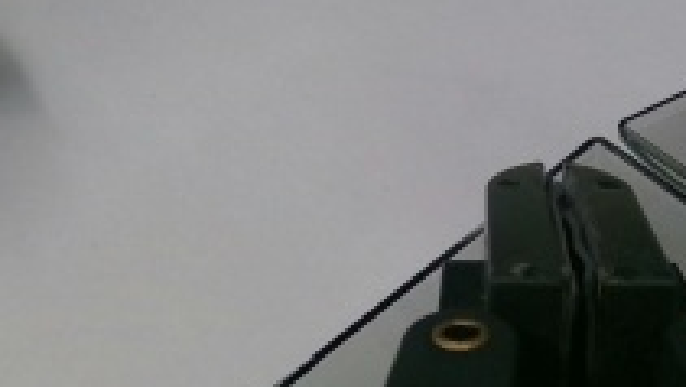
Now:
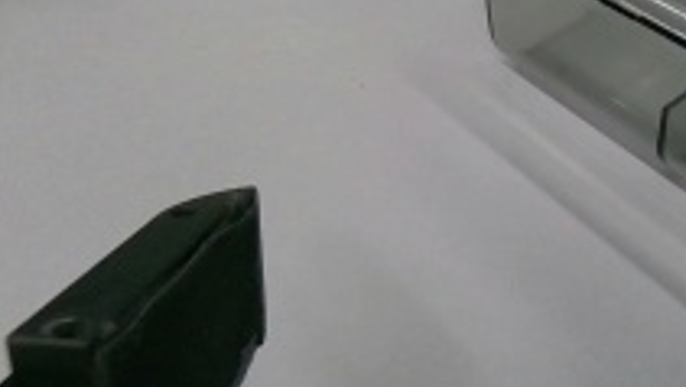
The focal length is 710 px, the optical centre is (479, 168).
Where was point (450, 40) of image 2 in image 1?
out of view
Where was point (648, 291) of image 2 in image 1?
out of view
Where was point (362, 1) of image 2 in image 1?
[149, 381]
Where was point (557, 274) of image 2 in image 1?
out of view
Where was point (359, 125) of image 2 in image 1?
out of view
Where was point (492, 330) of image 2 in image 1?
out of view
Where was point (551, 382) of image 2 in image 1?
out of view
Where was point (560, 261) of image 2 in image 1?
out of view
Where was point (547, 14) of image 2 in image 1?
out of view
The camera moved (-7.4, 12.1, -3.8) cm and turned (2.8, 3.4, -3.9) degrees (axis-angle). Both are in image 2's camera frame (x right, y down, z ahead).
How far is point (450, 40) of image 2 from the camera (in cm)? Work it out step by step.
In image 1: out of view, so can't triangulate
Depth by eye ~ 21.6 cm
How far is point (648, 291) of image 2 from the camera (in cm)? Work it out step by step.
In image 1: out of view, so can't triangulate
Depth by eye ~ 15.1 cm
